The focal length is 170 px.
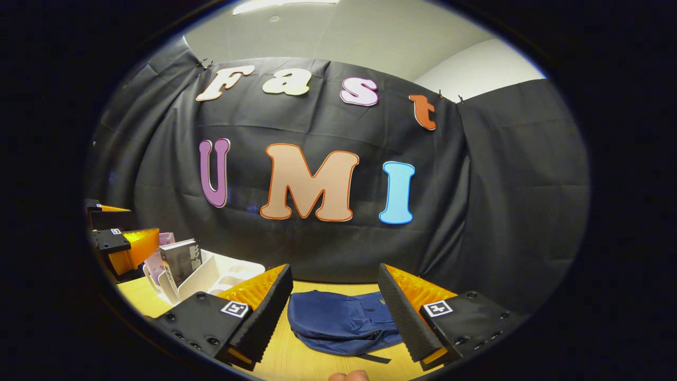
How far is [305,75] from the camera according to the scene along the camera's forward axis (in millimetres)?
571

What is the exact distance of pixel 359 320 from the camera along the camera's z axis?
0.337 m

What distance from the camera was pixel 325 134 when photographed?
61.4 cm

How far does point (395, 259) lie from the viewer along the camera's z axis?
686 mm

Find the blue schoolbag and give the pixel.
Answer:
(339,323)

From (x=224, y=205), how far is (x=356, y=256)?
1.944 ft

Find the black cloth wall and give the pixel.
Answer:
(503, 201)

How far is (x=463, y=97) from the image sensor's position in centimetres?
73.1

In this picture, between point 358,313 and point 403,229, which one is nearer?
point 358,313

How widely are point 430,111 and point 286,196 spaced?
3.179ft

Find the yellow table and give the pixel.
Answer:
(285, 360)

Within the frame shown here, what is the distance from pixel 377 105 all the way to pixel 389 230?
0.660 m

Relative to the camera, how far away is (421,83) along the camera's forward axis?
41.35 inches

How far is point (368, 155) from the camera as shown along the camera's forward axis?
0.672 meters

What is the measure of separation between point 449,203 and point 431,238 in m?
0.228

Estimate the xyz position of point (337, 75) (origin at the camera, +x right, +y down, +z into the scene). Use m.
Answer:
(-0.007, -0.646, 0.617)

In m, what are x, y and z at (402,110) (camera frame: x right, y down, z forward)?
(0.330, -0.498, 0.728)

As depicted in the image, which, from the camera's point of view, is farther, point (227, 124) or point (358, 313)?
point (227, 124)

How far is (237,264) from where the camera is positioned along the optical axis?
0.389 m

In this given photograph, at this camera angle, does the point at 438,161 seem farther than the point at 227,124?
Yes
